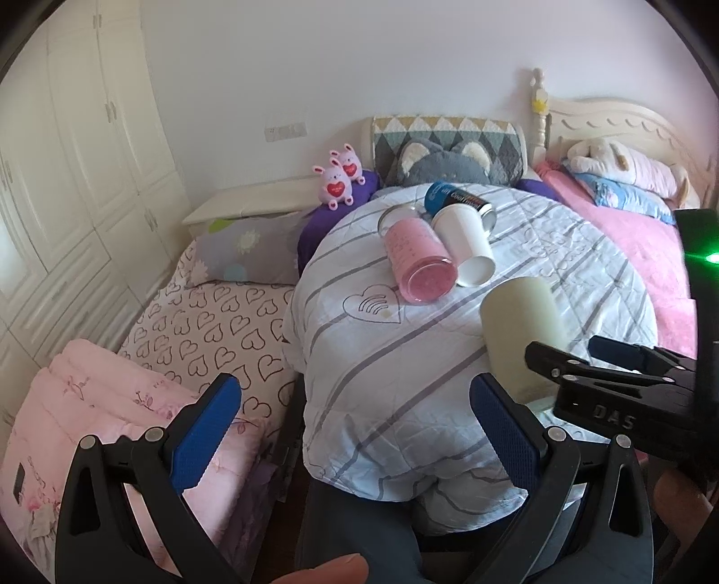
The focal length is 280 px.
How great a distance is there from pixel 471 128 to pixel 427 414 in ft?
3.996

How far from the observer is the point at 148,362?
87.3cm

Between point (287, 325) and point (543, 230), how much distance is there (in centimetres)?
48.2

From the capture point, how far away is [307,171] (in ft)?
4.844

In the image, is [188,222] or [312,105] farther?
[188,222]

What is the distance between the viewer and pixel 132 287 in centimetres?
136.8

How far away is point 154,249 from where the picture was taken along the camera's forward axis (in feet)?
5.013

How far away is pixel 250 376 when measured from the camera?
0.786 meters

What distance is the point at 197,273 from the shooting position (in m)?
1.175

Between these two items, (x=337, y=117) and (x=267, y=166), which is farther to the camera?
(x=267, y=166)

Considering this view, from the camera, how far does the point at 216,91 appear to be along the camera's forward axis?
3.841ft

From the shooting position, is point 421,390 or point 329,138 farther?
point 329,138

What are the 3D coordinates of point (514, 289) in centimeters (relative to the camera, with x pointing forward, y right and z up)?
(21.3, 14.1, 0.6)

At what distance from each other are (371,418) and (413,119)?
1250mm

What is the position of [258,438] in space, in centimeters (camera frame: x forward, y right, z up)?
(53.5, -21.2, -31.8)

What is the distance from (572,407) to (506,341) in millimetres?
111

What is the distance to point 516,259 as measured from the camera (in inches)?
13.79

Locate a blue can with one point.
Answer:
[459,200]
